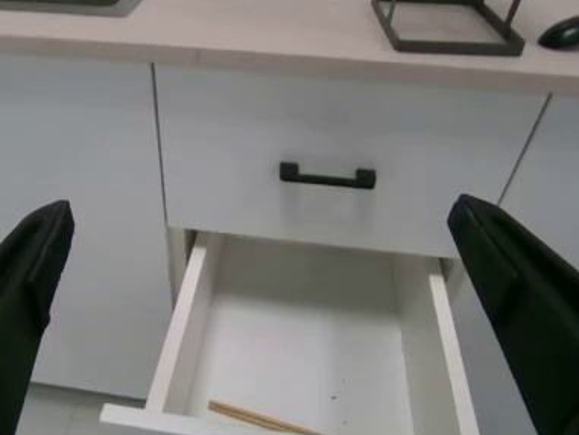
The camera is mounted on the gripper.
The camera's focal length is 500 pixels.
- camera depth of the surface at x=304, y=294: 0.786 meters
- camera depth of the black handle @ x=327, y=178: 0.541 meters
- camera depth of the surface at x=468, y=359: 0.737 meters
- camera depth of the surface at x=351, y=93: 0.505 meters
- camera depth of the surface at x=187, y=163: 0.560 meters
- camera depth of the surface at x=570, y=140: 0.527 meters
